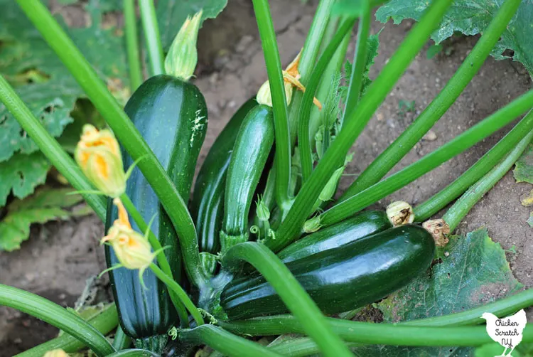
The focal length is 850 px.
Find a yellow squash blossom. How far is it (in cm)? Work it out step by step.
Location: (128, 242)
Opposite edges: (113, 200), (141, 279)
Size in pixels = sqrt((141 - 113)**2 + (279 - 200)**2) = 84 px
True size ~ 6.5 cm
Depth = focal length * true size / size in pixels = 850 * 6.5 / 84 = 65.8 cm
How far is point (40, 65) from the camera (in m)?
1.149
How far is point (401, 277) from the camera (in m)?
0.797
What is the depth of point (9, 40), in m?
1.164
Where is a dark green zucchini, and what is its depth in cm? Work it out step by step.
Location: (178, 156)
Opposite edges: (139, 344), (173, 77)
Size in pixels = sqrt((173 - 139)**2 + (344 - 77)**2) = 269 px
True size ~ 27.7 cm
Depth = focal length * true size / size in pixels = 850 * 27.7 / 269 = 87.5 cm
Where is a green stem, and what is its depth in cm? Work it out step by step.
Location: (310, 95)
Opposite edges: (302, 180), (346, 20)
Size in pixels = sqrt((346 - 302)**2 + (180 - 20)**2) = 166 px
True size ~ 16.3 cm
Depth = focal length * true size / size in pixels = 850 * 16.3 / 166 = 83.5 cm
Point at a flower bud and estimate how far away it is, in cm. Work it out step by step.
Location: (101, 161)
Opposite edges: (85, 124), (117, 196)
Size in pixels = sqrt((117 - 85)**2 + (196 - 124)**2) = 79 px
True size ~ 5.9 cm
Depth = focal length * true size / size in pixels = 850 * 5.9 / 79 = 63.5 cm
